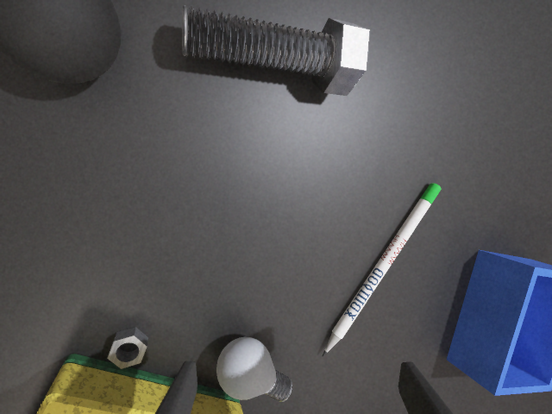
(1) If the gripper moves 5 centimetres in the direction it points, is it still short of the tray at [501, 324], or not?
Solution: yes
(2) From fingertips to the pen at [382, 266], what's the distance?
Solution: approximately 9.9 centimetres
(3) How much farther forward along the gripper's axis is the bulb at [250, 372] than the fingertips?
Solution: approximately 2.1 centimetres
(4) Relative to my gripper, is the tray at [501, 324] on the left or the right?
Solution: right
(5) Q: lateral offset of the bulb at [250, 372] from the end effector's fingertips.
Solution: 2.3 centimetres left
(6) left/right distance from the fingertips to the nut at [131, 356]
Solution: 8.5 centimetres left
